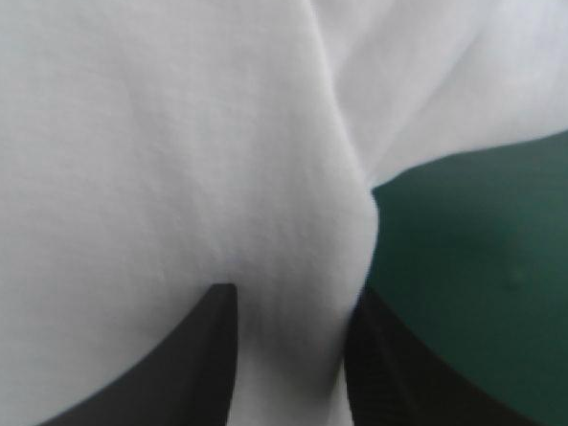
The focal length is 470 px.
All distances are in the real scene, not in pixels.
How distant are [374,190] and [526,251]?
0.04 m

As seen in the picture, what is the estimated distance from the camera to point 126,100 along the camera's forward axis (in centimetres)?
11.1

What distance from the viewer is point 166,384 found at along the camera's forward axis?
76 millimetres

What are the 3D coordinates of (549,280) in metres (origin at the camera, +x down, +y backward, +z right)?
(0.017, -0.121, 0.067)

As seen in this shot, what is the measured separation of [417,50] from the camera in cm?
10.4

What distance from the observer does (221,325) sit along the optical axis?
0.324ft

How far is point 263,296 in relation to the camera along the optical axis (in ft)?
0.41

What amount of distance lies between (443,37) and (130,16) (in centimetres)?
6.9

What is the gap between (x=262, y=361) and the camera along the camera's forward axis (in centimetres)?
13.4

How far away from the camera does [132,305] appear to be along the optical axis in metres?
0.13

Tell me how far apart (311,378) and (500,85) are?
89 millimetres

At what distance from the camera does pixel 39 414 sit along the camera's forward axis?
136mm

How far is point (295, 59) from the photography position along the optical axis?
0.348 feet

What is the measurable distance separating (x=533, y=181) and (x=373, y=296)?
47mm

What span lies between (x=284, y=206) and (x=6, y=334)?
0.269 feet

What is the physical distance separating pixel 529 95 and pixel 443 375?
0.07m

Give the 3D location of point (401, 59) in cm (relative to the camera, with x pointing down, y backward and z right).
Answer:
(-3.4, -10.5, 2.6)

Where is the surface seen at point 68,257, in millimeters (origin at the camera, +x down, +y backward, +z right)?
(11, -123, -55)
